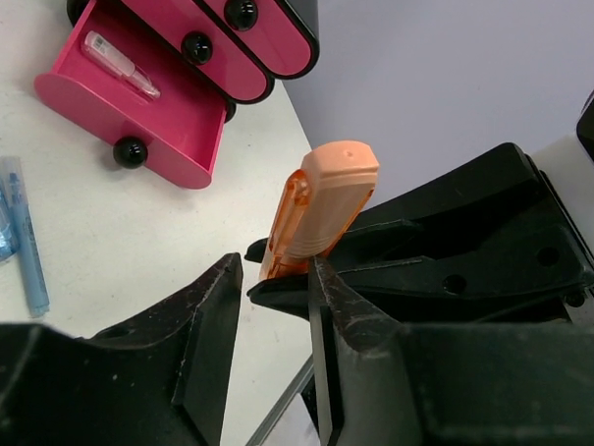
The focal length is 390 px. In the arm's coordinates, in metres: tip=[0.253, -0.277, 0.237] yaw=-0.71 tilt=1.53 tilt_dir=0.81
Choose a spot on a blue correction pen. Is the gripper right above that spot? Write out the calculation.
Blue correction pen: at (37, 300)
Going straight down, the gripper lands at: (19, 356)
Offset right in the image ≈ -0.005 m, after correcting for the viewing angle (in raw pixels, the point is right of the landing spot)
Offset up in the image ≈ 0.037 m
Image right, in the arm's axes = (cos(yaw), sin(yaw)) = (cos(-0.71), sin(-0.71)) = (0.758, -0.652)
Image up, in the arm's axes = (-sin(yaw), cos(yaw)) = (0.652, 0.758)
Move = offset right × image right + offset up × image up = -0.005 × (0.758, -0.652) + 0.037 × (0.652, 0.758) = (0.020, 0.031) m
Goal = tip + move = (0.253, -0.277) + (0.020, 0.031) = (0.273, -0.246) m
Distance to move = √(0.020² + 0.031²) = 0.037 m
Lined up (within 0.02 m)? 0.037 ≥ 0.02, so no
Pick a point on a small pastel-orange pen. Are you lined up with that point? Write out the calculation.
Small pastel-orange pen: at (326, 194)
Going straight down, the gripper lands at: (19, 356)
Offset right in the image ≈ -0.026 m, after correcting for the viewing angle (in raw pixels, the point is right of the landing spot)
Offset up in the image ≈ -0.002 m
Image right, in the arm's axes = (cos(yaw), sin(yaw)) = (cos(-0.71), sin(-0.71)) = (0.758, -0.652)
Image up, in the arm's axes = (-sin(yaw), cos(yaw)) = (0.652, 0.758)
Move = offset right × image right + offset up × image up = -0.026 × (0.758, -0.652) + (-0.002) × (0.652, 0.758) = (-0.021, 0.015) m
Goal = tip + move = (0.253, -0.277) + (-0.021, 0.015) = (0.232, -0.262) m
Distance to move = √((-0.021)² + 0.015²) = 0.026 m
Lined up (within 0.02 m)? 0.026 ≥ 0.02, so no
